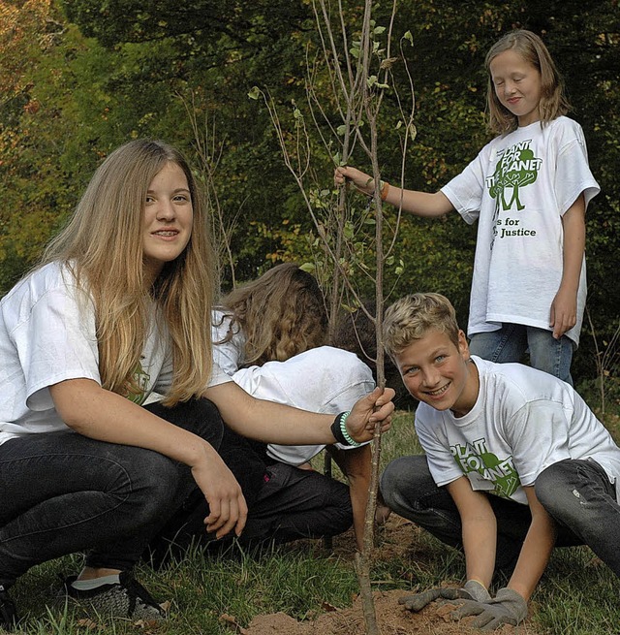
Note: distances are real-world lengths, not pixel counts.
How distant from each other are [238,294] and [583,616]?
1.76 metres

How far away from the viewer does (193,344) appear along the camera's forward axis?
286 centimetres

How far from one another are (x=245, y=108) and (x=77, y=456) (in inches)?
421

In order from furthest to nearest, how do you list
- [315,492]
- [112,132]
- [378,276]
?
1. [112,132]
2. [315,492]
3. [378,276]

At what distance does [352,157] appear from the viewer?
9680 millimetres

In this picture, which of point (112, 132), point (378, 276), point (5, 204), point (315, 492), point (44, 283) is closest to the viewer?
point (378, 276)

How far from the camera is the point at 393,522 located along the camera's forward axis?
13.0 ft

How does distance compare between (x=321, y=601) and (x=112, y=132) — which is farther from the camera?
(x=112, y=132)

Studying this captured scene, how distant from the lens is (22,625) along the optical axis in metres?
2.57

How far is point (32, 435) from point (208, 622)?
2.41 ft

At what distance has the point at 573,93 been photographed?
29.3 feet

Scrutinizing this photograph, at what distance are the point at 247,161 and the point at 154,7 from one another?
2.12m

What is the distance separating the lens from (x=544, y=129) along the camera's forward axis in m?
3.73

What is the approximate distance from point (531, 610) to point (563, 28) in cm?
728

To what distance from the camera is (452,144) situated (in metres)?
8.95

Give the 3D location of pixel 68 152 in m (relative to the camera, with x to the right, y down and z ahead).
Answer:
(-3.90, -2.65, 14.90)

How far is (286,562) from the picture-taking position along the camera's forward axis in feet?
10.1

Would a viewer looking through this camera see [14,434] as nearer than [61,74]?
Yes

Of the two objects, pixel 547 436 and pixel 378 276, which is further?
pixel 547 436

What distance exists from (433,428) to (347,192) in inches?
34.7

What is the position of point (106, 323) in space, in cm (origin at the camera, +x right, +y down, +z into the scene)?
(-57, 2, 258)

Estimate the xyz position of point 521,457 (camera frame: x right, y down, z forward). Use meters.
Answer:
(0.64, 0.42, 2.80)

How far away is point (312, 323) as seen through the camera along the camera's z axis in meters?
3.55
